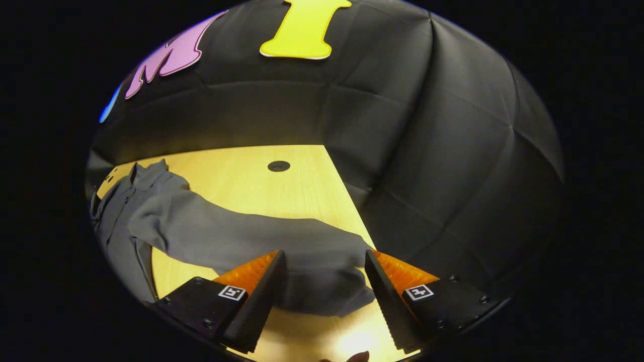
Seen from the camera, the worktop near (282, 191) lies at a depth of twenty-six centimetres.
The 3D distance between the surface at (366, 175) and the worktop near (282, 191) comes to thirty-two centimetres.
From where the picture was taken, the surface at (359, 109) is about thirty-eight centimetres away.
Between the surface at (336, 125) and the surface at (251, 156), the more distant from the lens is the surface at (336, 125).
